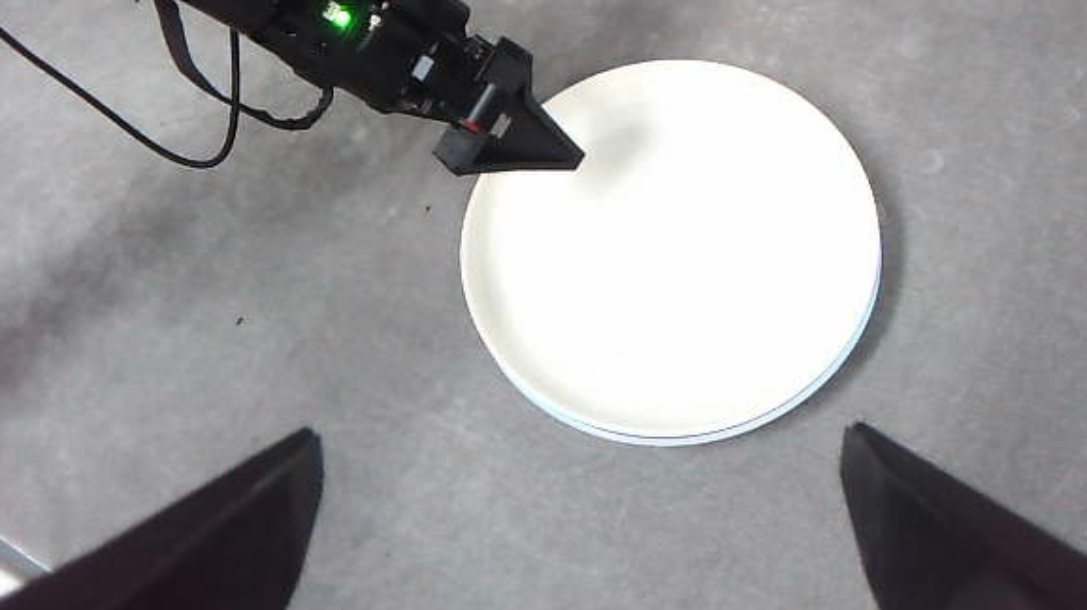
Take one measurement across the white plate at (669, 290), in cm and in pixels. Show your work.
Actual size ≈ 20.6 cm
Edge pixels: (543, 405), (809, 103)
Apparent size = √((809 - 543)² + (405 - 103)²) = 402 px
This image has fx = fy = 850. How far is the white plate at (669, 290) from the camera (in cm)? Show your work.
Distance = focal length · actual size / apparent size = 850 · 20.6 / 402 = 43.6 cm
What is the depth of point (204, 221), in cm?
51.9
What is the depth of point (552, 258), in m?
0.45
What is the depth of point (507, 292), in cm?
43.7
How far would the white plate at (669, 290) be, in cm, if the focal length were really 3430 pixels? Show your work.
Distance = focal length · actual size / apparent size = 3430 · 20.6 / 402 = 175.8 cm
